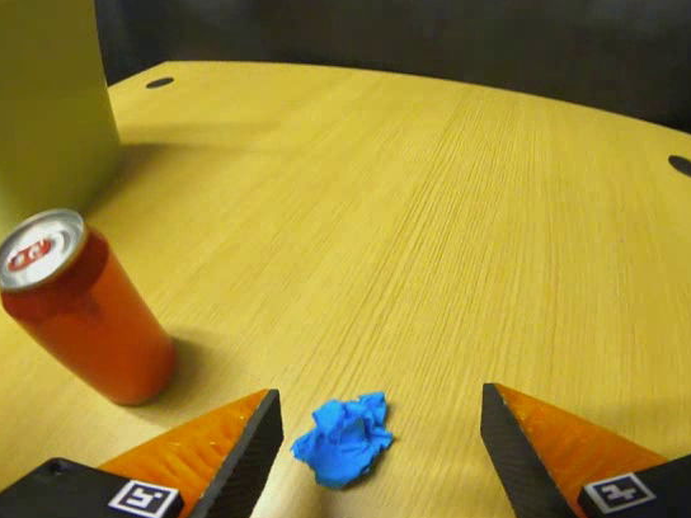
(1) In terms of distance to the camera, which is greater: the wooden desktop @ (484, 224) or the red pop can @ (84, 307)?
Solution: wooden desktop
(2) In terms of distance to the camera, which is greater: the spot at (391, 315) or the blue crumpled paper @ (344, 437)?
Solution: spot at (391, 315)
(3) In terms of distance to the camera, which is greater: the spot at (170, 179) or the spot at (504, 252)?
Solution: spot at (170, 179)
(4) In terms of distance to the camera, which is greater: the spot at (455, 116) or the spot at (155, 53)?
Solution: spot at (155, 53)
